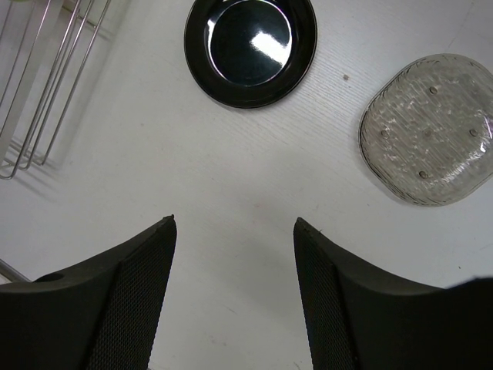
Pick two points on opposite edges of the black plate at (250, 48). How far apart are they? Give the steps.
Actual size: about 14.7 cm
Edges: (186, 53), (313, 53)
Apparent size = 313 - 186 = 127 px
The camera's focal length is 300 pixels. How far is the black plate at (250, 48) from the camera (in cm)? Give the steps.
Distance = focal length * actual size / apparent size = 300 * 14.7 / 127 = 34.7 cm
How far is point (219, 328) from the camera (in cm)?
41.5
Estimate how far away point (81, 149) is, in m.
0.41
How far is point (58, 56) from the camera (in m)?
0.40
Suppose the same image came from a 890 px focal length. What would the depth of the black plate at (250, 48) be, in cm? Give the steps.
Distance = focal length * actual size / apparent size = 890 * 14.7 / 127 = 103.0 cm
